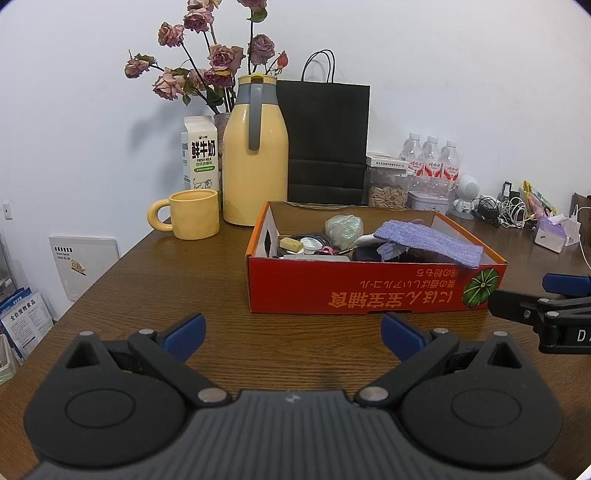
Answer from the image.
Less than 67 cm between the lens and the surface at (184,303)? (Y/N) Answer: Y
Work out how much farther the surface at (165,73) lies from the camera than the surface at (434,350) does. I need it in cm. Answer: The surface at (165,73) is more remote from the camera than the surface at (434,350) by 37.8 cm.
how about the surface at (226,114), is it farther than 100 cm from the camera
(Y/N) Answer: N
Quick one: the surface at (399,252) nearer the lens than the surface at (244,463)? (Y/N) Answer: N
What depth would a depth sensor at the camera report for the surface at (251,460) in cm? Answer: The surface at (251,460) is at a depth of 3.9 cm.
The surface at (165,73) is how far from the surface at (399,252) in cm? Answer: The estimated distance from the surface at (165,73) to the surface at (399,252) is 57.1 cm.
